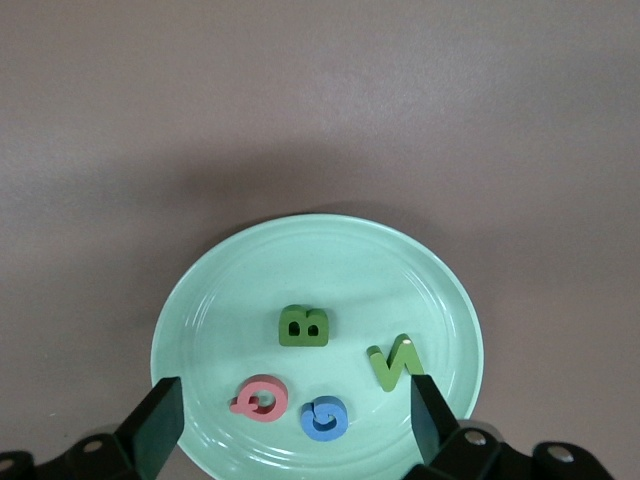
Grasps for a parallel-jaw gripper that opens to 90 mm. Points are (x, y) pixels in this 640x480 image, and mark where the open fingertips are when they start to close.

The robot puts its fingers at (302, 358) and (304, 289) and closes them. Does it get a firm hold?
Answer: Yes

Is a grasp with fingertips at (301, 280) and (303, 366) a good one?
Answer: Yes

